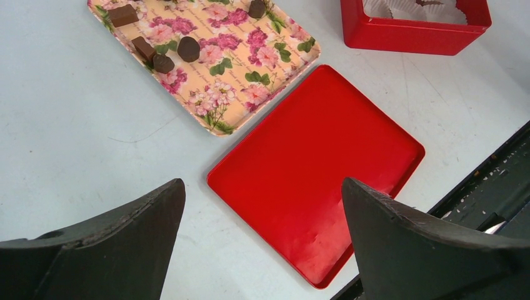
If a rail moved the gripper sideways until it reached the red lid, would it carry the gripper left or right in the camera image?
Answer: Right.
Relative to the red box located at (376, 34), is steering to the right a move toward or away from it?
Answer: Toward.
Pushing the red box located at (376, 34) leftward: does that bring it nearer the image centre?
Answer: Yes.
